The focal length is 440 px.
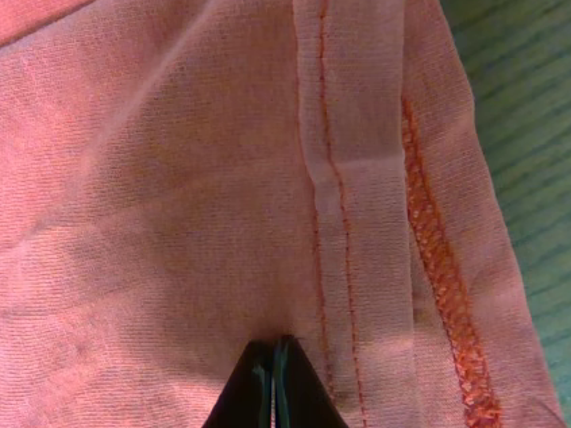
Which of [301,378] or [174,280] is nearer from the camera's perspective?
[301,378]

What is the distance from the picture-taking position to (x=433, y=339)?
9.4 cm

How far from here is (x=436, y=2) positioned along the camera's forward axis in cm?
8.1

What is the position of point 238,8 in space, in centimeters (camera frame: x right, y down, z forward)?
(-0.9, -3.9, 8.2)

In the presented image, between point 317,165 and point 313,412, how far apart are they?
0.150ft

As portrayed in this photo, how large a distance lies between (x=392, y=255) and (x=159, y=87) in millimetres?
58

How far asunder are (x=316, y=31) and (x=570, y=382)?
0.09 m

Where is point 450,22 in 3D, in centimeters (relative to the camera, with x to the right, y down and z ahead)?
(3.1, -3.6, 8.2)

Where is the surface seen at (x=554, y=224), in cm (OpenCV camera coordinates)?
(5.3, 0.2, 8.8)

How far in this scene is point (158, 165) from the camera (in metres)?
0.09

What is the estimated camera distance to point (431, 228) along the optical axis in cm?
8.9

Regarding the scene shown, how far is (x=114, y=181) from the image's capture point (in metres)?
0.09

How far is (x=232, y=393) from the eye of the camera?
69 millimetres

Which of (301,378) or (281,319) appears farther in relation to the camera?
(281,319)

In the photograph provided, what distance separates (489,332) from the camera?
0.304 ft

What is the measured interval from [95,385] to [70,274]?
0.03 metres

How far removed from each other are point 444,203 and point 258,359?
0.05 m

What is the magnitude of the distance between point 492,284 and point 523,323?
11 millimetres

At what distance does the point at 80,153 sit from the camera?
0.09 meters

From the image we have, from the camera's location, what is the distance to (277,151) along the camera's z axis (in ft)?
0.29
